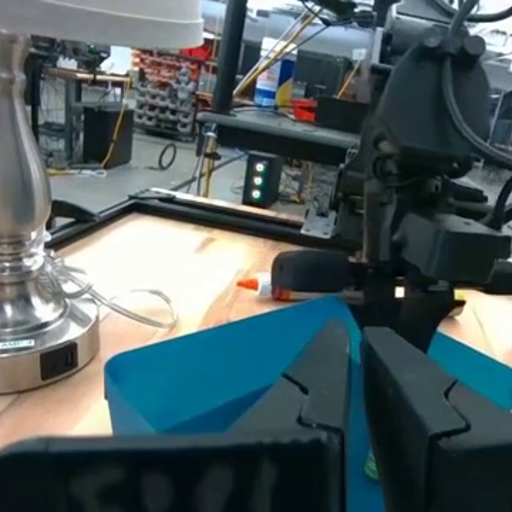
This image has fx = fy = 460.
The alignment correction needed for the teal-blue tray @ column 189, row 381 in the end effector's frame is 103 millimetres left and 139 millimetres down.
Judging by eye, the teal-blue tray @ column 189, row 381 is 330 millimetres from the camera.
